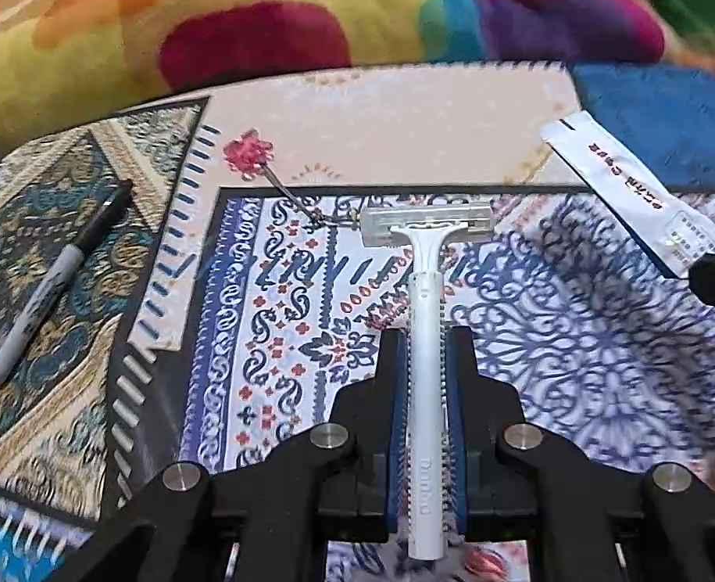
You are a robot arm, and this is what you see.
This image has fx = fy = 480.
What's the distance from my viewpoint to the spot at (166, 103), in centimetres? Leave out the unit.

26.9

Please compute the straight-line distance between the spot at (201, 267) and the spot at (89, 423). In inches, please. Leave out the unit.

3.4

